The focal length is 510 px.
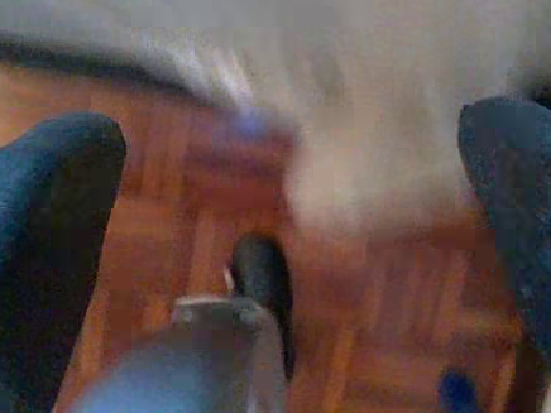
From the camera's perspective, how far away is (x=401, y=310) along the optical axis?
0.664m

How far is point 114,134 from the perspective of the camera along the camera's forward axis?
0.098 m

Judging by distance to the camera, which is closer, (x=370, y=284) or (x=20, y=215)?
(x=20, y=215)

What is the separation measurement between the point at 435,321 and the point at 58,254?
2.149ft

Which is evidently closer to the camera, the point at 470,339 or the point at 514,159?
the point at 514,159

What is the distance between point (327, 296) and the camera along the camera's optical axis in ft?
2.184

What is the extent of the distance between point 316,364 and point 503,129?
64.8 cm

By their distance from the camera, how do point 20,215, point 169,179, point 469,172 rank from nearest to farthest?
point 20,215, point 469,172, point 169,179

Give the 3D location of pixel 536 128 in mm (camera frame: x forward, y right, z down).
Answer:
(76, 40, -12)

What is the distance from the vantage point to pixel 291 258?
0.655 metres

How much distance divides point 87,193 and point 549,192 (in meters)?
0.071

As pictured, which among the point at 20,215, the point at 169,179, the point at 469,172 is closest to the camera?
the point at 20,215

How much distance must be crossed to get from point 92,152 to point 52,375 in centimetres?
3.5

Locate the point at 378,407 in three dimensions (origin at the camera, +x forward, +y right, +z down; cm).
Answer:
(70.4, 13.8, 26.7)

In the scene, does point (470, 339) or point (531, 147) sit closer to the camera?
point (531, 147)

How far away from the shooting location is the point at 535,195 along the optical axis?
76 millimetres

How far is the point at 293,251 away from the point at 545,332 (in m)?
0.576

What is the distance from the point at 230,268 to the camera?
656mm

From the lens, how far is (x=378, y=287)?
0.656 m

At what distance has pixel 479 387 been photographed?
0.691m

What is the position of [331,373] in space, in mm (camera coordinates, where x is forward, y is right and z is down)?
(695, 75, 219)

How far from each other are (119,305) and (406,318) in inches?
14.64

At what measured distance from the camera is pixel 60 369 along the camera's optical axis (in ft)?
0.261
